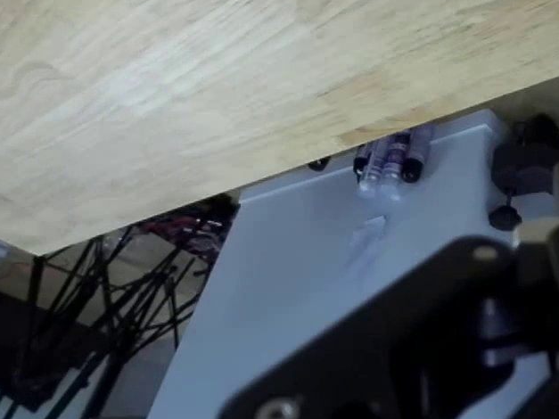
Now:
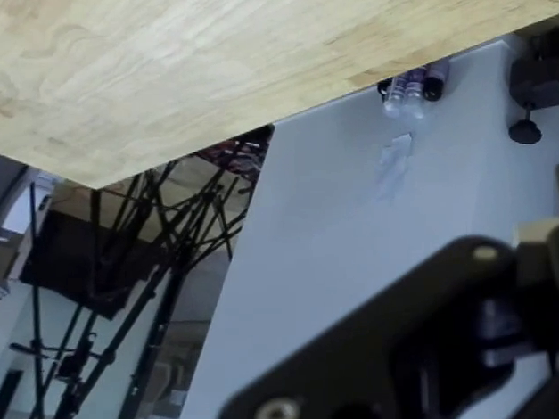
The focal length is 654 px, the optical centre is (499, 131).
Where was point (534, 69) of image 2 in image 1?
[517, 154]
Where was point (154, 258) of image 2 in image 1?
[92, 344]
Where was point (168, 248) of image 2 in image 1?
[109, 332]
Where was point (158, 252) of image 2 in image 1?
[96, 338]
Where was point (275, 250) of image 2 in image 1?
[228, 338]
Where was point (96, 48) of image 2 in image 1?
[62, 91]
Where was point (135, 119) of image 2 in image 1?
[95, 175]
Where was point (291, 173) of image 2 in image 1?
[253, 254]
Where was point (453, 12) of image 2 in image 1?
[463, 63]
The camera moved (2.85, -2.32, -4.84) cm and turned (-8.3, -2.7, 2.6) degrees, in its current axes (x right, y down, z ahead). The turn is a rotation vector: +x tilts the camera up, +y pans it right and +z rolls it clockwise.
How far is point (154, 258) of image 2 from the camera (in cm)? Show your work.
In image 1: (92, 344)
Lens distortion: small
Without the rotation = (92, 344) rotated by (8.3, 2.7, -2.6) degrees = (155, 255)
Disparity in y = 255 - 258 = -3 px, too small to triangulate
Depth ~ 291.0 cm
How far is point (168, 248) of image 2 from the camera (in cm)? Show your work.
In image 1: (109, 332)
Lens distortion: small
Without the rotation = (109, 332) rotated by (8.3, 2.7, -2.6) degrees = (169, 244)
Disparity in y = 244 - 248 = -4 px, too small to triangulate
Depth ~ 279.3 cm
